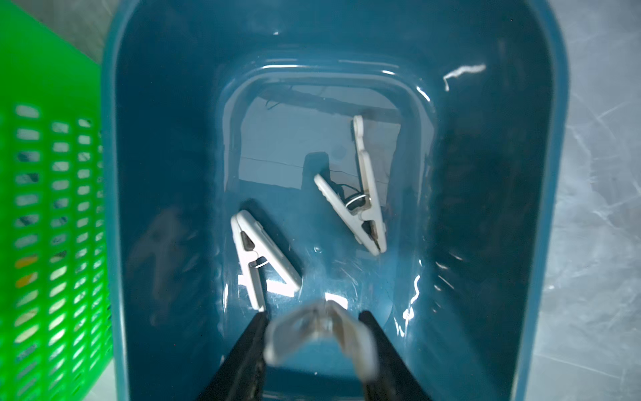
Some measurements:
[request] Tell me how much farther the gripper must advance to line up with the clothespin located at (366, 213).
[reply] 55mm
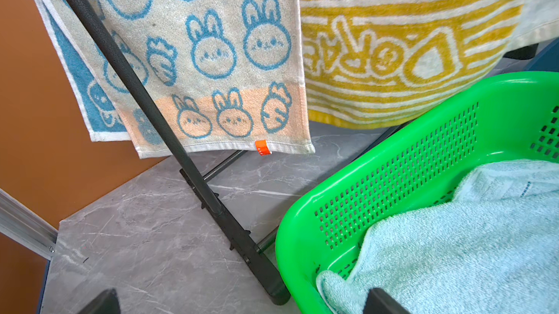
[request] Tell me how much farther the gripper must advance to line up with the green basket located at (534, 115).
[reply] 234mm
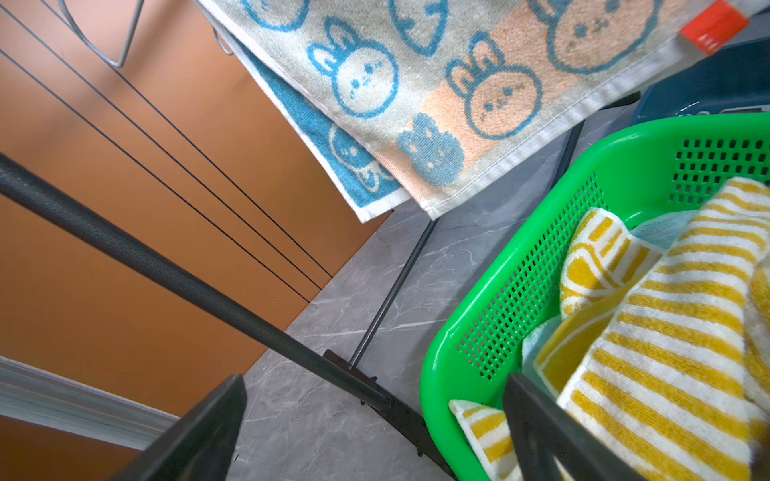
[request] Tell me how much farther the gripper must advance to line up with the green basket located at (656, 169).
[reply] 231mm
